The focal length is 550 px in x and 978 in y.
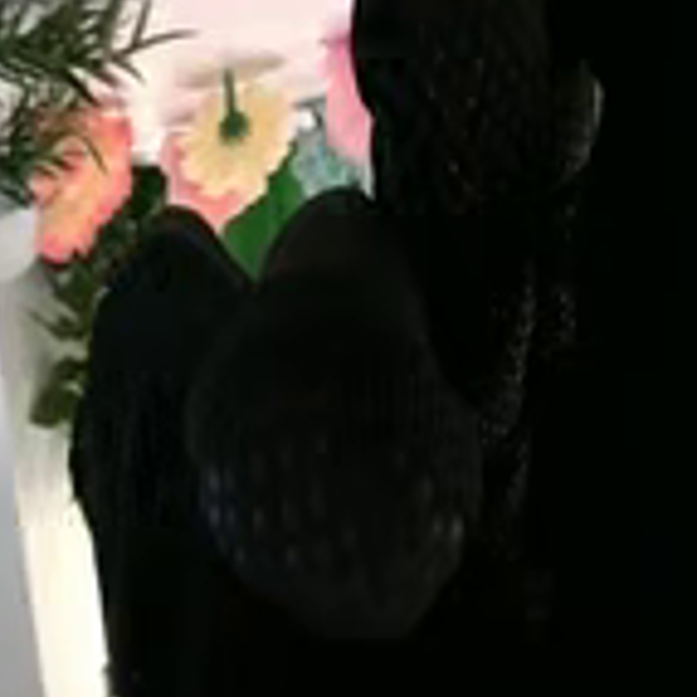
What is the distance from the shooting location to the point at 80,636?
9.992ft

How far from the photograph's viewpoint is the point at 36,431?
113.93 inches

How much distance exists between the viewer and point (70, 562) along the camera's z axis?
119.28 inches

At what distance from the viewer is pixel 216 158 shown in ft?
0.76

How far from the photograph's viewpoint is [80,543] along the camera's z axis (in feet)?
10.19

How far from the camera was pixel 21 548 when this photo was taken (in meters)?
2.73

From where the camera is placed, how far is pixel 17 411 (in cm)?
279.1

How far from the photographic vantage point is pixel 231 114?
23.0 cm
